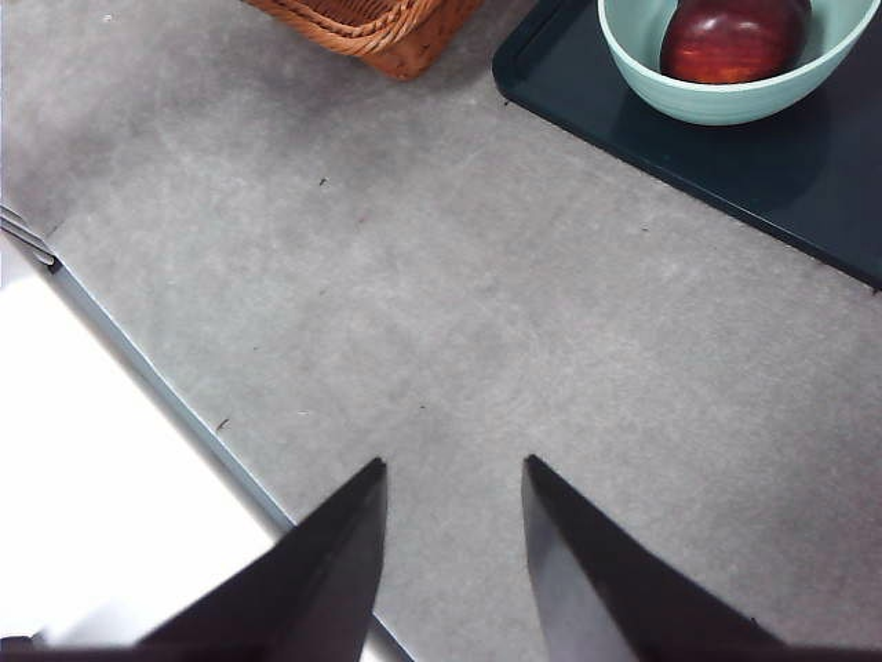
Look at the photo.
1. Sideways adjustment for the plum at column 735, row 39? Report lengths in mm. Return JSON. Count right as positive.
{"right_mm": 126}
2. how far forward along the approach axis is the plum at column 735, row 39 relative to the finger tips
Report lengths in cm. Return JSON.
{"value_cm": 20.2}
